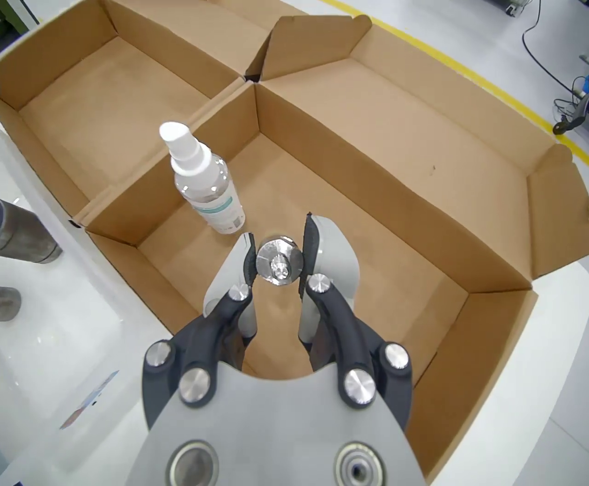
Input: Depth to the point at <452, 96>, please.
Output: 28.5 cm
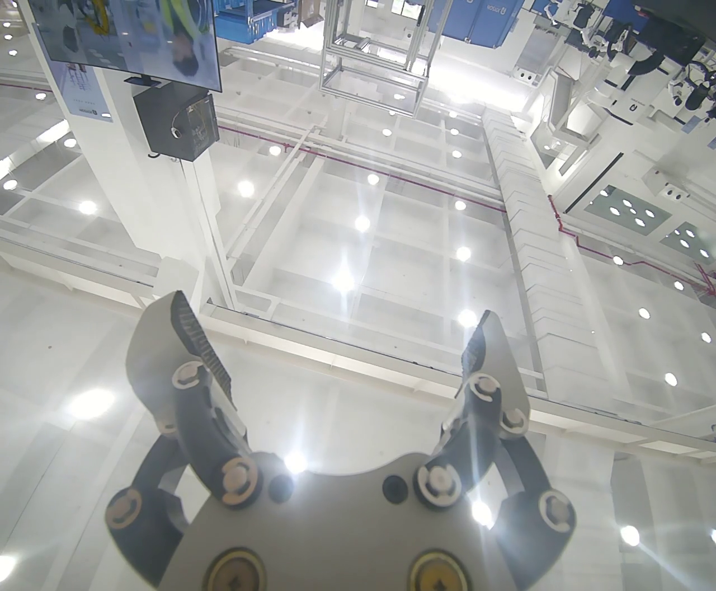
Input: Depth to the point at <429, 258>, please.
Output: 401.7 cm
